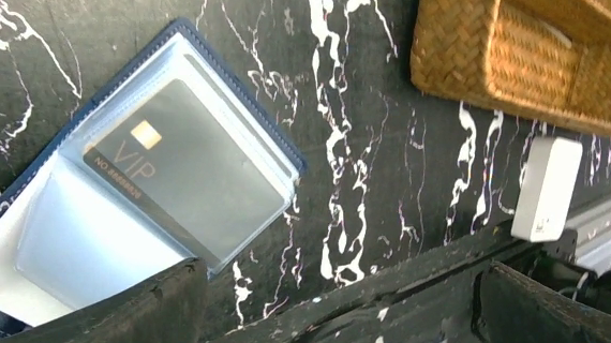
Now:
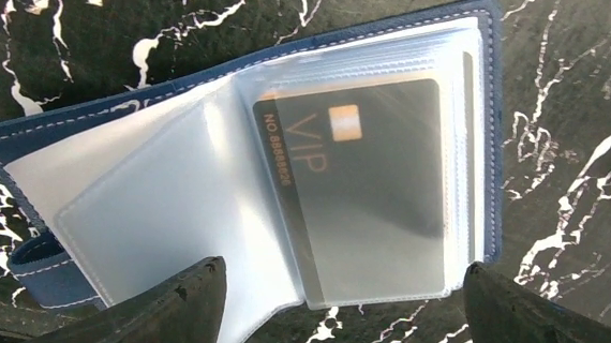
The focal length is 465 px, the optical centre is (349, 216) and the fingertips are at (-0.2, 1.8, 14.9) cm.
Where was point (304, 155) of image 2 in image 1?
[137, 170]
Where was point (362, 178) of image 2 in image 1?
[181, 162]
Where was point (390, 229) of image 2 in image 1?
[222, 183]
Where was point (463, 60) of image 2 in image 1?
[187, 59]
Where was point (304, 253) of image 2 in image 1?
[182, 234]
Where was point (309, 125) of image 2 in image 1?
[126, 150]
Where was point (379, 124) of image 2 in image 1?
[167, 122]
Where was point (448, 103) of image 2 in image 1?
[197, 88]
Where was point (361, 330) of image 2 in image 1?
[266, 274]
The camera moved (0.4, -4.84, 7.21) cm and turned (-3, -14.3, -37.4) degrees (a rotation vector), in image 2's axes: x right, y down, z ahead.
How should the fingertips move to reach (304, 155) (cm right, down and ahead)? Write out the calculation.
In image 1: (137, 170)
Lens distortion: small
Without the rotation = (137, 170) rotated by (3, 14.3, 37.4) degrees = (329, 72)
Disparity in y = 72 - 155 = -83 px
Pixels from centre = 72 - 216 = -144 px
Depth = (focal length * move down - pixels from centre * move ahead) / disparity = (465 * (-4.84) - (-144) * 7.21) / (-83) = (-2250.6 - (-1038.24)) / (-83) = -1212.36 / (-83) = 14.6 cm
Right of the camera = (x - centre x) * depth / focal length = (304 - 349) * 14.6 / 465 = -1.4 cm
Down from the camera = (y - centre y) * depth / focal length = (155 - 216) * 14.6 / 465 = -1.9 cm
From the fingertips = (right, down, depth) - fingertips = (-1.4, -1.9, 14.6) - (-0.2, 1.8, 14.9) = (-1.2, -3.7, -0.3) cm
Between the fingers? no
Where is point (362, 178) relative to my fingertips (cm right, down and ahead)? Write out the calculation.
In image 1: (181, 162)
Lens distortion: small
Without the rotation = (181, 162) rotated by (3, 14.3, 37.4) degrees = (366, 89)
Disparity in y = 89 - 178 = -89 px
Pixels from centre = 89 - 216 = -127 px
Depth = (focal length * move down - pixels from centre * move ahead) / disparity = (465 * (-4.84) - (-127) * 7.21) / (-89) = (-2250.6 - (-915.67)) / (-89) = -1334.93 / (-89) = 15.0 cm
Right of the camera = (x - centre x) * depth / focal length = (362 - 349) * 15.0 / 465 = 0.4 cm
Down from the camera = (y - centre y) * depth / focal length = (178 - 216) * 15.0 / 465 = -1.2 cm
From the fingertips = (right, down, depth) - fingertips = (0.4, -1.2, 15.0) - (-0.2, 1.8, 14.9) = (0.6, -3.0, 0.1) cm
Between the fingers? no
